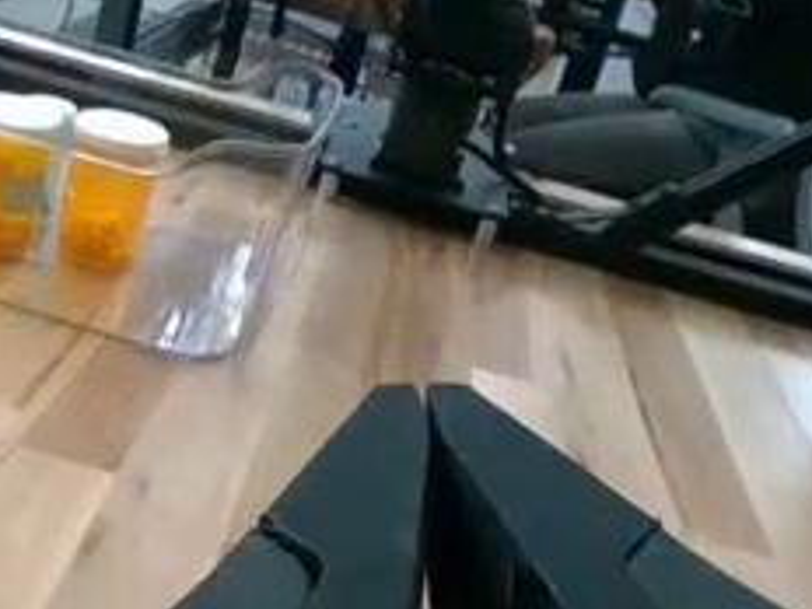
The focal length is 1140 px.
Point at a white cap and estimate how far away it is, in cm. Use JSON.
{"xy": [113, 134], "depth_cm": 53.4}
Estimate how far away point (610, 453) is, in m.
0.52
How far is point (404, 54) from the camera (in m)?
0.73
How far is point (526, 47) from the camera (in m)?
0.72
